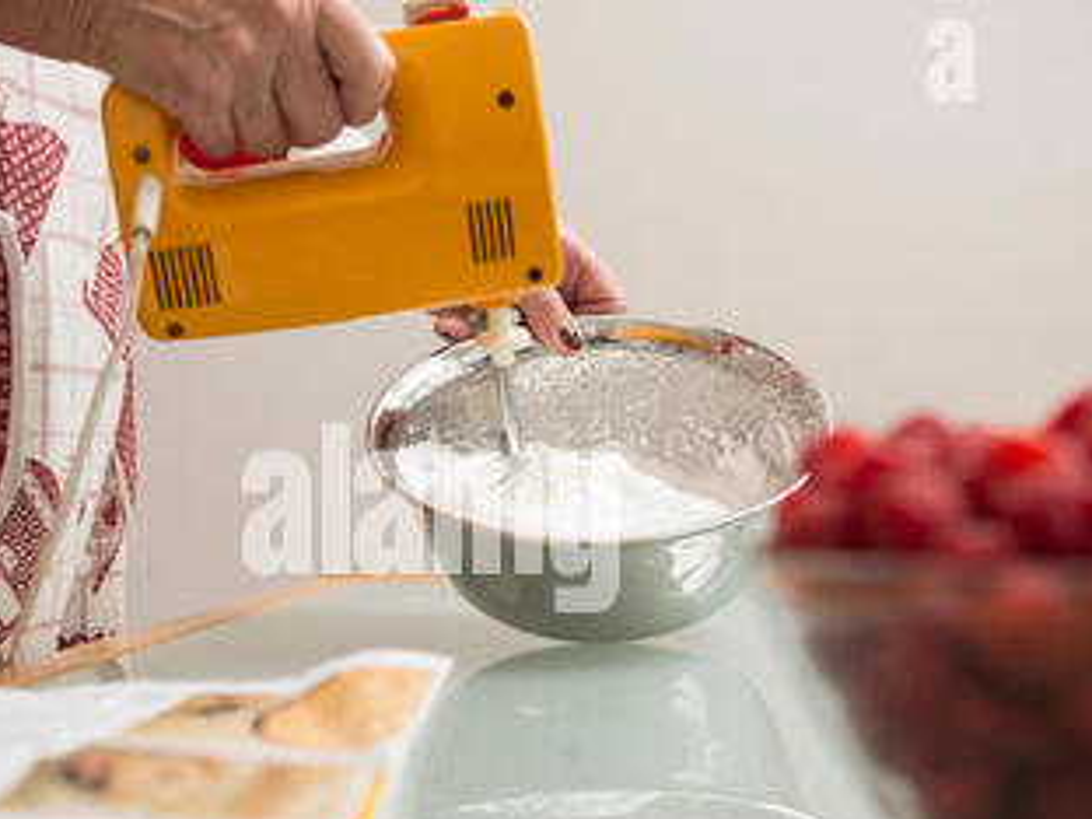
Prompt: So how long's the bowl rim seen at (593,334)?
Response: 22.5 cm.

Prompt: Set the gripper width for the stainless steel mixing bowl seen at (631,414): how wide is it?
Response: 20.5 cm.

Prompt: What's the as-the-crow-flies distance from the bowl rim seen at (593,334) to the stainless steel mixing bowl seen at (631,414)?
Response: 5.5 cm.

Prompt: please estimate depth for the bowl rim seen at (593,334)
Response: 90.8 cm.

